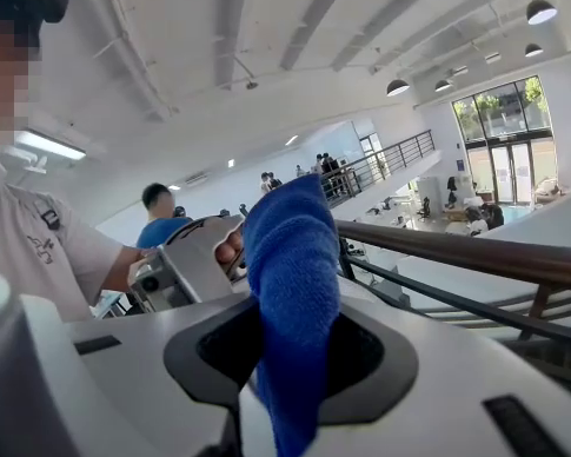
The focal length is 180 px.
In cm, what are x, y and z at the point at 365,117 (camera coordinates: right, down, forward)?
(249.8, -344.3, 458.1)

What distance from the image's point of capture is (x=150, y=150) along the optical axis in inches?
115.43

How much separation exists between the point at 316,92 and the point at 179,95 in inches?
125.13

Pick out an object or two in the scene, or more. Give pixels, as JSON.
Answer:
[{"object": "cloth", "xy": [291, 285]}]

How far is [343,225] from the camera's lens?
32.14 inches

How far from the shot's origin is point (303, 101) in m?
3.659

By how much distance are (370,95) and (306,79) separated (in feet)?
7.015

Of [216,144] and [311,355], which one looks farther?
[216,144]

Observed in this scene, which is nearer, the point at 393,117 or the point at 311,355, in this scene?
the point at 311,355

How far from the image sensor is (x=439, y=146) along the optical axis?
5073mm

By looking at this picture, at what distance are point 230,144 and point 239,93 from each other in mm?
1167

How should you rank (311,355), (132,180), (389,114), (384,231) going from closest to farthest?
(311,355) → (384,231) → (132,180) → (389,114)

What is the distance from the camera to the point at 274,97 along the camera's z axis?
3438 millimetres

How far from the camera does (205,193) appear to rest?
22.940 ft

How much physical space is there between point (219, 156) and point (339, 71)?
3946 mm

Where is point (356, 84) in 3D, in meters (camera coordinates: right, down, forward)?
(1.999, -4.085, 3.869)

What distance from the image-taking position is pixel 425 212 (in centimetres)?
654.2

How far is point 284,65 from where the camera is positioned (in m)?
3.045
